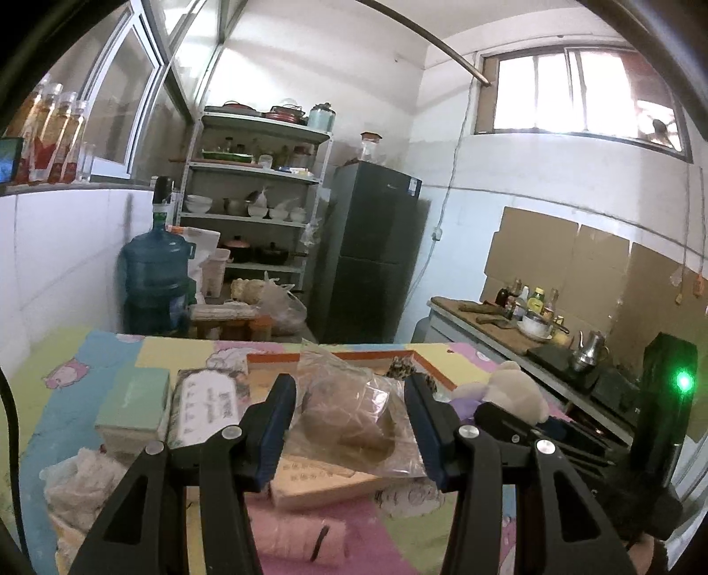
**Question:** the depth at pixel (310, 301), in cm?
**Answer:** Roughly 236.5 cm.

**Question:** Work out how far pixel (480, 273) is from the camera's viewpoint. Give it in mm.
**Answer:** I'd say 1702 mm.

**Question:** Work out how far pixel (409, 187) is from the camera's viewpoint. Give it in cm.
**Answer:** The camera is 188.6 cm from pixel (409, 187).

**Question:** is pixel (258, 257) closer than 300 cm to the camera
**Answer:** yes

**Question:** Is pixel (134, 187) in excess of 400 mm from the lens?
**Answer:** yes

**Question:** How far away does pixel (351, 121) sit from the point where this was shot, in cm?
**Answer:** Depth: 204.6 cm.

